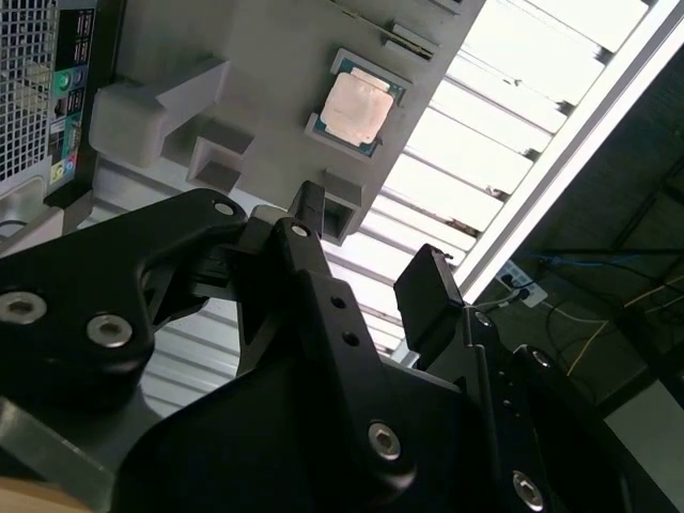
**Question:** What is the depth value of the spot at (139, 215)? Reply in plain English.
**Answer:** Looking through the camera, the spot at (139, 215) is about 9.0 cm away.

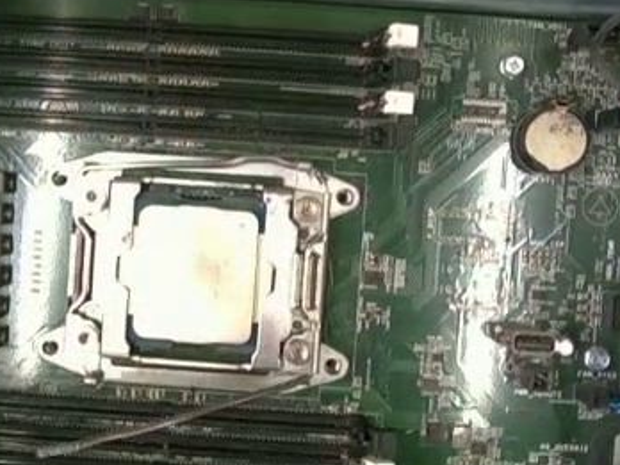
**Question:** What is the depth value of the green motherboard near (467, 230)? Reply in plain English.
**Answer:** Looking through the camera, the green motherboard near (467, 230) is about 24.4 cm away.

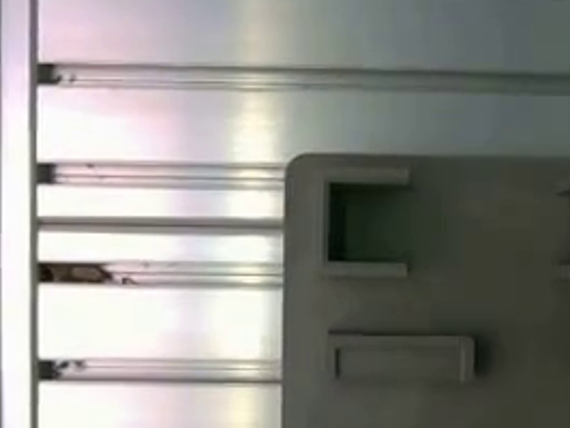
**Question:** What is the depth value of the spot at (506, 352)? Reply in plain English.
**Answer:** Looking through the camera, the spot at (506, 352) is about 32.8 cm away.

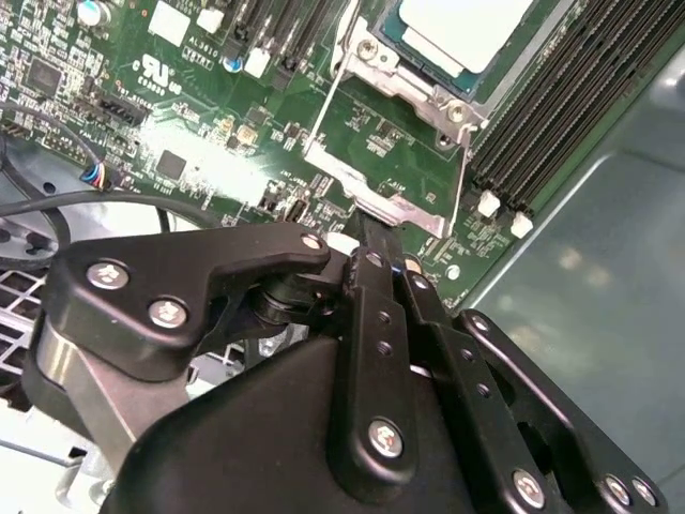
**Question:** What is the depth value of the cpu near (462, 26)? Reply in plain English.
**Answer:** Looking through the camera, the cpu near (462, 26) is about 16.6 cm away.

